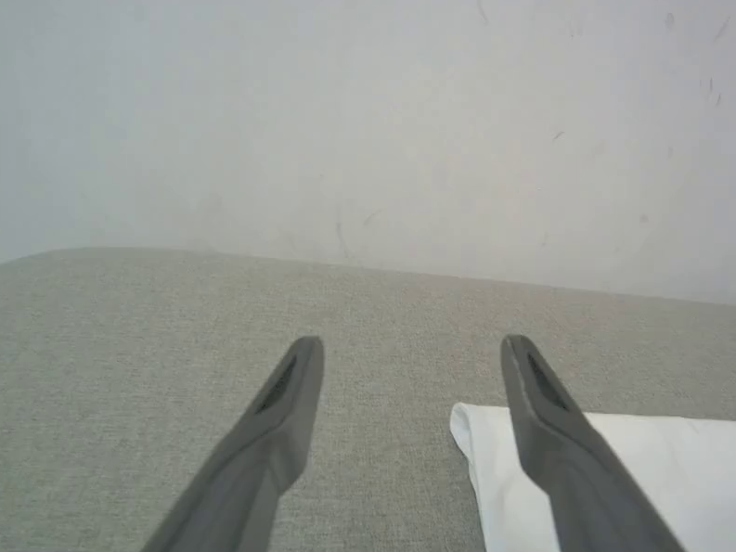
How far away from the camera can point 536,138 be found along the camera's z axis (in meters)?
0.557

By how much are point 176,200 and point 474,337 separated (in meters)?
0.451

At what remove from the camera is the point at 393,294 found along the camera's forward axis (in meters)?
0.405

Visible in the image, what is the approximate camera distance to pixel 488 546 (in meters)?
0.185

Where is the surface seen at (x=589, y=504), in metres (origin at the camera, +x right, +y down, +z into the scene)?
(0.034, 0.035, 0.063)

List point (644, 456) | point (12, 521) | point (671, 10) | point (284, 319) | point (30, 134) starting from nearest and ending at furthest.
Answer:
point (12, 521) → point (644, 456) → point (284, 319) → point (671, 10) → point (30, 134)

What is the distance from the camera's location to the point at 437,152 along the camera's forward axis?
0.574 m

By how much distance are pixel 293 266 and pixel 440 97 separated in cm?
27.4

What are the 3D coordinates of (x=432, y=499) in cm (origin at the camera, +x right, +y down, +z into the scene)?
(3.1, 11.2, 21.6)

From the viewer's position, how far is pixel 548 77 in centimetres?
52.4

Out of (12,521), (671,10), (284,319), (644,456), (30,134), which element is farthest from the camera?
(30,134)

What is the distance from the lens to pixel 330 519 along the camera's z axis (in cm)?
20.5

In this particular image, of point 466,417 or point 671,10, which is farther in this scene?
point 671,10

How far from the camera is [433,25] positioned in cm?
51.2

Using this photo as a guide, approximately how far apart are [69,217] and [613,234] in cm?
73.3

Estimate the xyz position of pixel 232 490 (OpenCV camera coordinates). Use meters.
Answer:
(-0.021, 0.034, 0.072)

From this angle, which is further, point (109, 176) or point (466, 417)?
point (109, 176)

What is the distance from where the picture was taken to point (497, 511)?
199 mm

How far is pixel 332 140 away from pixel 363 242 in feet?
0.450

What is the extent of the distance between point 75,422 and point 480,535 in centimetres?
21.7

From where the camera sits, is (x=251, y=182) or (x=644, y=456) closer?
(x=644, y=456)

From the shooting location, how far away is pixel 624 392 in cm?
29.8

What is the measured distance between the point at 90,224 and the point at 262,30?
1.124 feet
